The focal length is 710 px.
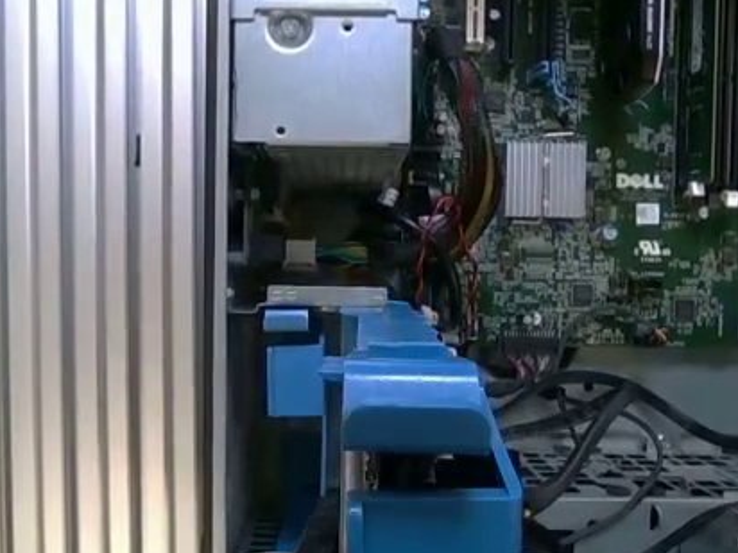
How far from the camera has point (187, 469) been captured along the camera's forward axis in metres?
0.41

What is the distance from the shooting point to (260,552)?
30.9 centimetres

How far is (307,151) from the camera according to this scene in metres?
0.26

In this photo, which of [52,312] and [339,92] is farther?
[52,312]

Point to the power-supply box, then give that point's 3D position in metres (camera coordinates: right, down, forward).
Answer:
[323, 33], at (-0.016, -0.085, 0.250)

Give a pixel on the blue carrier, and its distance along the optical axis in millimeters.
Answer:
[421,534], 97 millimeters

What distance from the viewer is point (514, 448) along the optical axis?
40.6 cm

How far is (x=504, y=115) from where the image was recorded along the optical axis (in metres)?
0.40

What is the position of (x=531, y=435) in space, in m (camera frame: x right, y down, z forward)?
(0.092, 0.091, 0.405)

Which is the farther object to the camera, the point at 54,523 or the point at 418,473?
the point at 54,523

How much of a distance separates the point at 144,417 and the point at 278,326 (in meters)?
0.19

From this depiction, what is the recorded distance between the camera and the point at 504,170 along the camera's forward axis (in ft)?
1.30

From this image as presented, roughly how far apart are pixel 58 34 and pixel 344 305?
0.27m

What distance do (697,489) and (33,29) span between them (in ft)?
1.42

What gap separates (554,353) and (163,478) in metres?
0.24

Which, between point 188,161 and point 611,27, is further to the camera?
point 188,161

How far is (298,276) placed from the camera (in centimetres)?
31.4

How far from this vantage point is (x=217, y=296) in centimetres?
24.4

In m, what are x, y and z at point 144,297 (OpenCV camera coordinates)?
(-0.132, 0.013, 0.409)
